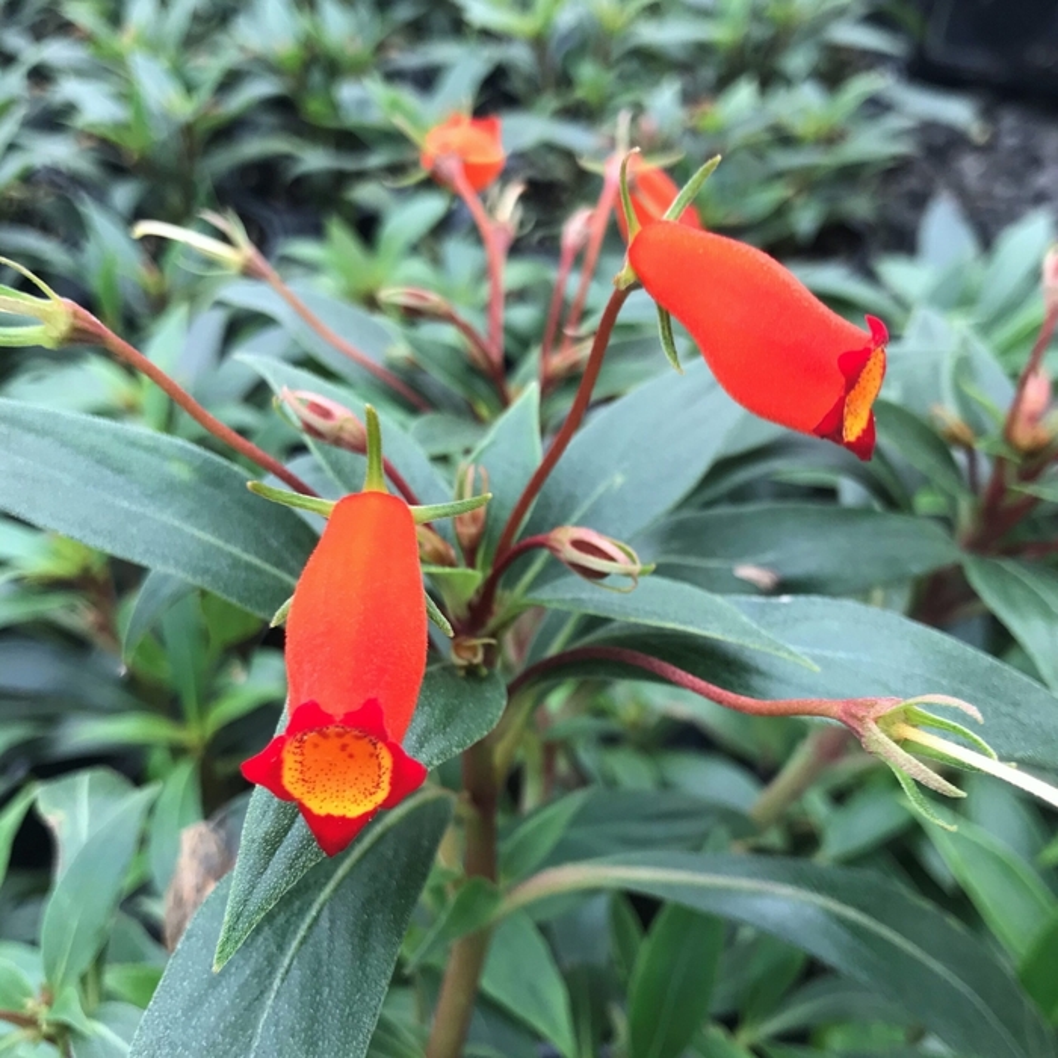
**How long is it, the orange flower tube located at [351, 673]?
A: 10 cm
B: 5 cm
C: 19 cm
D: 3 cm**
D

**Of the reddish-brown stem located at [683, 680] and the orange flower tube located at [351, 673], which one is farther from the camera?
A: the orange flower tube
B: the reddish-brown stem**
B

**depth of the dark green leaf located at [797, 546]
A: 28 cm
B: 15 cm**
B

